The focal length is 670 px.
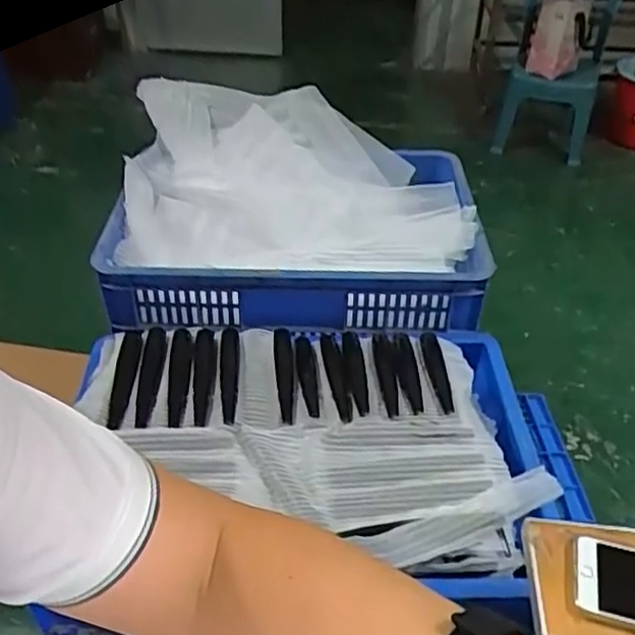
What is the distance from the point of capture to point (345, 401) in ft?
2.790

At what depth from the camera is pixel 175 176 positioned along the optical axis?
1148 mm

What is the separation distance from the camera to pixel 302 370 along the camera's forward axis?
889 mm

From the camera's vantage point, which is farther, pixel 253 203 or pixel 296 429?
pixel 253 203

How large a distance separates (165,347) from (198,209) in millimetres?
246

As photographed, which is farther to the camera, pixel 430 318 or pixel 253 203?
pixel 253 203

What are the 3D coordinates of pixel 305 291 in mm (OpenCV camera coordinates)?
(-17, -38, 978)

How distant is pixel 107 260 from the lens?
977mm

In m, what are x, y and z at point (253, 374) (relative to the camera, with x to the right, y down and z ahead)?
(-0.082, 0.075, 0.871)

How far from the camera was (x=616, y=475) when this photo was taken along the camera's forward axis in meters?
1.540

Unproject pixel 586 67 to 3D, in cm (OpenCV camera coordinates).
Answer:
(104.2, -96.8, 260.2)

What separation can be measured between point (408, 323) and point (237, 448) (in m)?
0.394

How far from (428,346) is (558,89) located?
1.896 metres

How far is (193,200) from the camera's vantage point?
1.077m

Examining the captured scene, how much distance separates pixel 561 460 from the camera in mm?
993

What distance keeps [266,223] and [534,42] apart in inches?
61.49

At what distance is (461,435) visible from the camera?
806mm

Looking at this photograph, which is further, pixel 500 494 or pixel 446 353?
pixel 446 353

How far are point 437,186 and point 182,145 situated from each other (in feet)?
1.464

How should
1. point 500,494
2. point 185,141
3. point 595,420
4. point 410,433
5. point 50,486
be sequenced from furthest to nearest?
point 595,420, point 185,141, point 410,433, point 500,494, point 50,486

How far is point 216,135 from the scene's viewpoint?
3.933 feet

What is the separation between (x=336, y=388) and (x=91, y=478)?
0.571 m

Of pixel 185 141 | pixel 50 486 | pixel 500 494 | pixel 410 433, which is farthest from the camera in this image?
pixel 185 141
